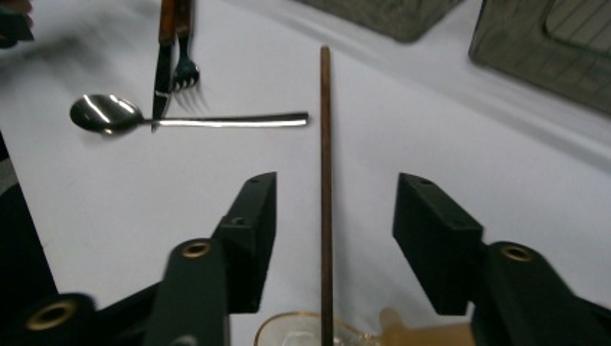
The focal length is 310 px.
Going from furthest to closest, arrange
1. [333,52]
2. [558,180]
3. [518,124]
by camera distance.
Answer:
[333,52], [518,124], [558,180]

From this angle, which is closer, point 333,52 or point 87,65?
point 333,52

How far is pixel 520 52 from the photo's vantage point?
170 millimetres

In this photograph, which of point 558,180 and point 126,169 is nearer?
point 558,180

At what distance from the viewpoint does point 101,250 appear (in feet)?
0.60

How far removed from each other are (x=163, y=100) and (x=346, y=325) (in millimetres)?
209

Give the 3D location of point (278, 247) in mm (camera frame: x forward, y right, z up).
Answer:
(160, -14, -38)

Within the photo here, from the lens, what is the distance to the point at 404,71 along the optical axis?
0.21 metres

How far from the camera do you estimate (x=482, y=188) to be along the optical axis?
0.15 metres

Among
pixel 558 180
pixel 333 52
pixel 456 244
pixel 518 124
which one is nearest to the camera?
pixel 456 244

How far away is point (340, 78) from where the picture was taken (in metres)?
0.22

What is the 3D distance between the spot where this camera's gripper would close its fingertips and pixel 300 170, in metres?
0.07

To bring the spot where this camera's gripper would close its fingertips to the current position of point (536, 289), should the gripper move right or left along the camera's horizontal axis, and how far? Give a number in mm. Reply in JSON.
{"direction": "right", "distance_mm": 33}

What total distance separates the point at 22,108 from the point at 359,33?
0.31 meters

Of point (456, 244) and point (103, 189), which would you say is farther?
point (103, 189)

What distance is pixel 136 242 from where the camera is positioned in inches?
7.11

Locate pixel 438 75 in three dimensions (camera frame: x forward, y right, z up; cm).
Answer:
(19.9, 8.5, 6.2)

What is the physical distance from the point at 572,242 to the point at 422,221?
0.10 metres

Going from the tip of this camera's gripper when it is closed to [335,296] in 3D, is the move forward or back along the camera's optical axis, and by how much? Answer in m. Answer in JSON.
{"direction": "forward", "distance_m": 0.029}

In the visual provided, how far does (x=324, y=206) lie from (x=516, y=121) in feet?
0.38

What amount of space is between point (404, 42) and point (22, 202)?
0.30 m

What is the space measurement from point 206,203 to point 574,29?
20.6 centimetres

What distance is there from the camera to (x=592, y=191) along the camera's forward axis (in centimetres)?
14.2

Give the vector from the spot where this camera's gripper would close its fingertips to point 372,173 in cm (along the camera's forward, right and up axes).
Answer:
(5.9, 2.8, 0.6)

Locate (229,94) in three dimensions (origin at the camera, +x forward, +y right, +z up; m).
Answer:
(0.234, -0.056, 0.059)

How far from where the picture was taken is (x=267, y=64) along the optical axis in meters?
0.24

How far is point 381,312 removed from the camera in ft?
0.44
